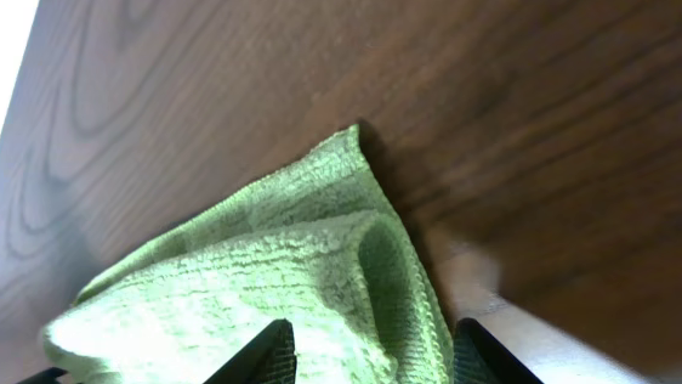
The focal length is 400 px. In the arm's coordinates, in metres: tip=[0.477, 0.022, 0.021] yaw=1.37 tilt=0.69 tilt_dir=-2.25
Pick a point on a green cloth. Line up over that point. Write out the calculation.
Green cloth: pixel (295, 253)
Where the gripper would land: (422, 314)
Offset right in the picture ≈ -0.037 m
Offset up in the picture ≈ 0.016 m
Picture right, in the arm's axes = (cos(yaw), sin(yaw)) = (cos(1.37), sin(1.37)) = (0.199, 0.980)
Picture up, in the arm's axes = (-sin(yaw), cos(yaw)) = (-0.980, 0.199)
Move = offset right · picture right + offset up · picture up = -0.037 · (0.199, 0.980) + 0.016 · (-0.980, 0.199) = (-0.023, -0.033) m
New position = tip + move = (0.477, 0.022) + (-0.023, -0.033) = (0.454, -0.011) m
Length of the move = √((-0.023)² + (-0.033)²) = 0.040 m
Lined up before moving (within 0.02 m)? 0.040 ≥ 0.02, so no
